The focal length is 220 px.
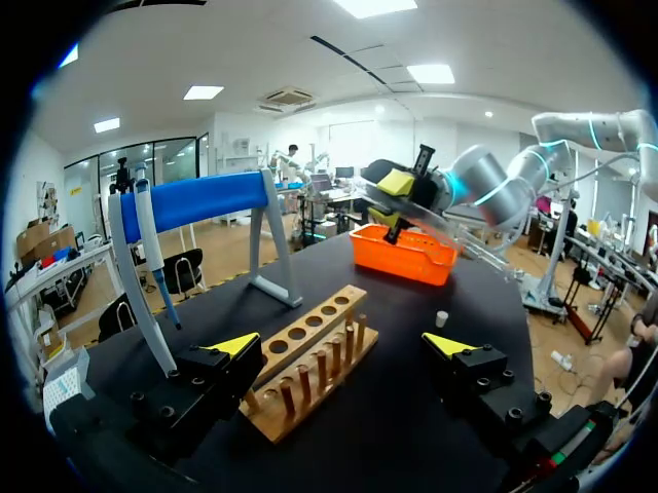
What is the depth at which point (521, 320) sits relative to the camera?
35.9 cm

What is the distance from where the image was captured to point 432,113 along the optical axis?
3726 mm

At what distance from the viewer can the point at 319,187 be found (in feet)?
7.57

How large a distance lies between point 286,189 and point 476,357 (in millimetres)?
3391

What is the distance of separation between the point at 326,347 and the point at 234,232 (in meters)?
3.85

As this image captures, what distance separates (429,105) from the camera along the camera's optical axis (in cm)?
326.8

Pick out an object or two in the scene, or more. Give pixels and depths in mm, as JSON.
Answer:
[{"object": "tube", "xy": [437, 220], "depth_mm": 201}, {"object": "rack", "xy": [309, 359], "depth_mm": 291}]

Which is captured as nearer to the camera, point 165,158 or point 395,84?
point 395,84

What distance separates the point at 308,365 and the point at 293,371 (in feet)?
0.08

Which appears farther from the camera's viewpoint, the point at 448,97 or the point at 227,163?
the point at 227,163

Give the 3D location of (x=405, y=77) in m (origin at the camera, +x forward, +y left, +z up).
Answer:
(2.360, -0.993, 2.733)

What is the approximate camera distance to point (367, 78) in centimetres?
255.8

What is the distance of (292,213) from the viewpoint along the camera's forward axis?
16.542 ft

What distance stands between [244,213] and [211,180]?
4619 millimetres

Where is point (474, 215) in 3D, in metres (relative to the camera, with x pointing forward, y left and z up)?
(1.705, -1.230, 0.387)

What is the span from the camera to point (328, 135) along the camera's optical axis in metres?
5.74

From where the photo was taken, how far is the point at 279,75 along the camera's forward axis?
232.6 centimetres

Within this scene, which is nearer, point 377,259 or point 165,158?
point 377,259
